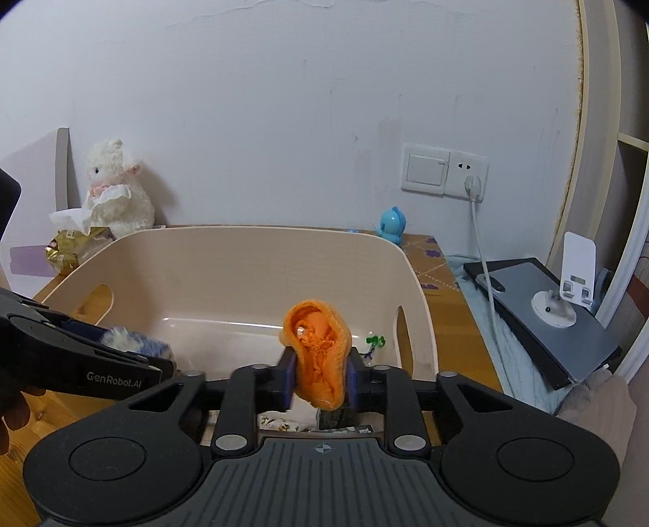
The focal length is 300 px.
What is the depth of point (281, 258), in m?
0.293
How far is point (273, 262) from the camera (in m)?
0.297
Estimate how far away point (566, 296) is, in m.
0.344
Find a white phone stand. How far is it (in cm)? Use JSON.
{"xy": [566, 284], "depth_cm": 35.0}
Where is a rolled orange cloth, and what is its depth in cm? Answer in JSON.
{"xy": [319, 357], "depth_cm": 13.2}
